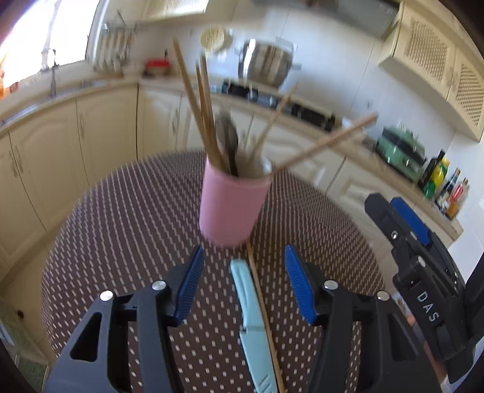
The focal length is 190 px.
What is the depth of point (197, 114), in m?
0.168
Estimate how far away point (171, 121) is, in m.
0.885
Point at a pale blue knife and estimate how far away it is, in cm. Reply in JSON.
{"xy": [253, 332], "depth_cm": 17.1}
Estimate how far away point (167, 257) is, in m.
0.221
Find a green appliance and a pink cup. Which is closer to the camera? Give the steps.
Green appliance: pixel (397, 146), depth ≈ 60.3 cm
Pink cup: pixel (232, 202), depth ≈ 20.5 cm
Comparison: 20.5 < 60.3
Closer to the camera: pink cup
